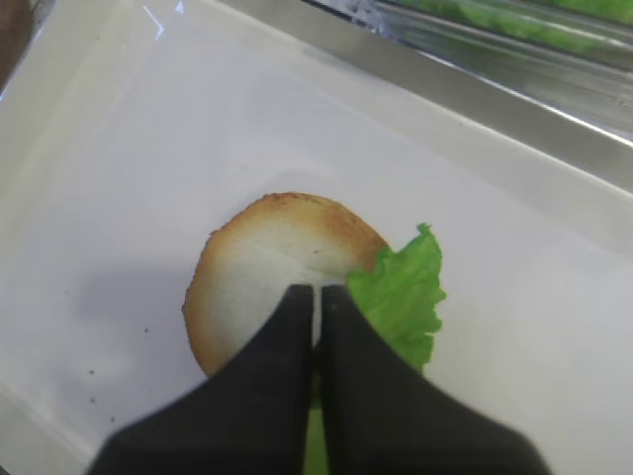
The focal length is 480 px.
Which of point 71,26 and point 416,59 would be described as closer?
point 416,59

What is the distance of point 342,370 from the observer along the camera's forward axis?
0.258 ft

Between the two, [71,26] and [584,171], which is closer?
[584,171]

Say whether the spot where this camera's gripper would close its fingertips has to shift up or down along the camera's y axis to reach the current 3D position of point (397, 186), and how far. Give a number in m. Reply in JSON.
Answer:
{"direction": "up", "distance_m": 0.041}

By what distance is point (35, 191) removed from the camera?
263mm

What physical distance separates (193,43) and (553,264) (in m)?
0.20

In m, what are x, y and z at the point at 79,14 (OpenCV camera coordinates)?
(-0.127, -0.110, 0.257)

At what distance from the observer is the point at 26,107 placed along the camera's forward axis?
256 mm

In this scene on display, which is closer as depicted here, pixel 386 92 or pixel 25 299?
pixel 386 92

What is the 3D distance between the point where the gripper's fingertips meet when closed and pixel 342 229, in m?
0.08

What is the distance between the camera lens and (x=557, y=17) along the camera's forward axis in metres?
0.17

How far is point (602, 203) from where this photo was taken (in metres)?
0.20

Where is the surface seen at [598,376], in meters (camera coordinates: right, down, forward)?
(0.109, 0.060, 0.189)

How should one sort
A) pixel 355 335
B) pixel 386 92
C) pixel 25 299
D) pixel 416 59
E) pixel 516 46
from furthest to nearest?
pixel 25 299
pixel 386 92
pixel 416 59
pixel 516 46
pixel 355 335

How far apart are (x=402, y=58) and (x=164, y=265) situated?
5.80 inches

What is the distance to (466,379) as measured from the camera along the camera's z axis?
200mm

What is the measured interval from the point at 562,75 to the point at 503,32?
0.03 metres

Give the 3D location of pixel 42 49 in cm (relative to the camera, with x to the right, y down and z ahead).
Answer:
(-14.3, -8.9, 25.1)

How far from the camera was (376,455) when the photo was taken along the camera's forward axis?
51mm

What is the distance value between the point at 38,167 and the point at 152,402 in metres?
0.14

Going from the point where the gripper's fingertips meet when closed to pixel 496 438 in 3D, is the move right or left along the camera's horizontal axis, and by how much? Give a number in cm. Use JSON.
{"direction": "right", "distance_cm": 2.1}

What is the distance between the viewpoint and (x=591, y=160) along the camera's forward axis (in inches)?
7.64

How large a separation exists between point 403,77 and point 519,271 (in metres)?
0.10

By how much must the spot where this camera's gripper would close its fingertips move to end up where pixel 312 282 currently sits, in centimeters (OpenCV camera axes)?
(-0.3, 0.0, 7.8)

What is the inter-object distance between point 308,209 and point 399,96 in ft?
0.23

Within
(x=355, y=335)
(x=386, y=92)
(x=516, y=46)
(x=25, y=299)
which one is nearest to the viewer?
(x=355, y=335)

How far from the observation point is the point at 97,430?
0.23 m
